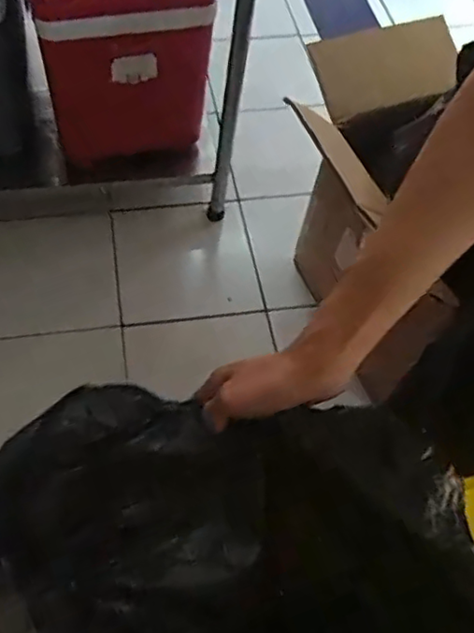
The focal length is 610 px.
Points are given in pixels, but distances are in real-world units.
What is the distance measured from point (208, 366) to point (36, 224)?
49.0 centimetres

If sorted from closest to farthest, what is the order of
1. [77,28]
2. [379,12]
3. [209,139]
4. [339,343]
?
1. [339,343]
2. [77,28]
3. [209,139]
4. [379,12]

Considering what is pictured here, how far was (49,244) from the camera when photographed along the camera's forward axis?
130.9 cm

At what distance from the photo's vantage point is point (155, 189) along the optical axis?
133.5 centimetres

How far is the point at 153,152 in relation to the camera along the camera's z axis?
1.276 m

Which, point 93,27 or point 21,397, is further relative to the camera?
point 21,397

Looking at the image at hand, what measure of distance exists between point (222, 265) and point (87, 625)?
3.210 ft

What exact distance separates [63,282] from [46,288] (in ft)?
0.122

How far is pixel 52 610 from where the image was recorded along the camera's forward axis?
0.407m

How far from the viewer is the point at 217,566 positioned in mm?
458

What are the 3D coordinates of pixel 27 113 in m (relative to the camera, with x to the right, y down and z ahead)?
(-0.454, -0.439, 1.267)

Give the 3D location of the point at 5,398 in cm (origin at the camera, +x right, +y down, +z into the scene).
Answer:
(-46.1, 16.1, 120.5)

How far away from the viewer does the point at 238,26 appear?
97.2cm

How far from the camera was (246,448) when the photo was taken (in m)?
0.494

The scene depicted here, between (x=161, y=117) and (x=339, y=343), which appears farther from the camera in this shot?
(x=161, y=117)

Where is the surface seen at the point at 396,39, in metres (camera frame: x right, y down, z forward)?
(0.283, -0.491, 1.075)

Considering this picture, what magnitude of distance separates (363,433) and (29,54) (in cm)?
99.9

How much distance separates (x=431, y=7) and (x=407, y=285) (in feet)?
6.558

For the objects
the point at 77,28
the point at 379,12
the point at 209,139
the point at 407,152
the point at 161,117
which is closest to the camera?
the point at 407,152

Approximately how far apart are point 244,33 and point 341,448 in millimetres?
758

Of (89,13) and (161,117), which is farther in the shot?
(161,117)

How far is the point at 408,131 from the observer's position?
878 millimetres

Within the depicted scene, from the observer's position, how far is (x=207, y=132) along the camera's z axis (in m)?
1.318
